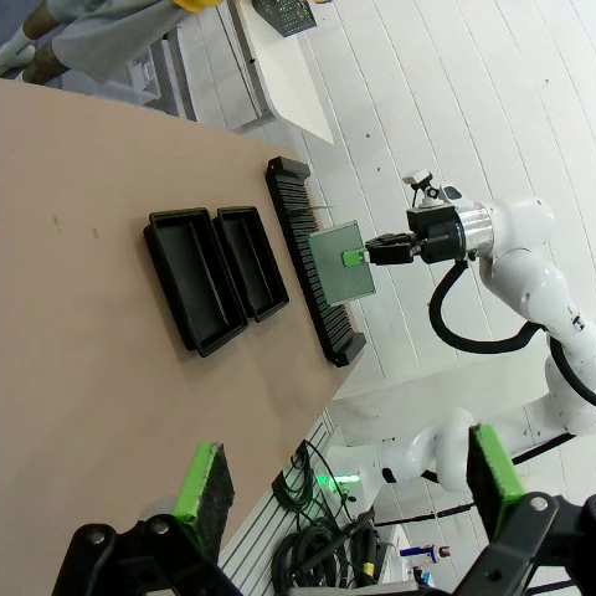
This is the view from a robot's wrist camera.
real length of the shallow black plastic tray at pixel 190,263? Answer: Around 0.193m long.
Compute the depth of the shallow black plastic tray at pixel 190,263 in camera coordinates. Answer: Maybe 0.601m.
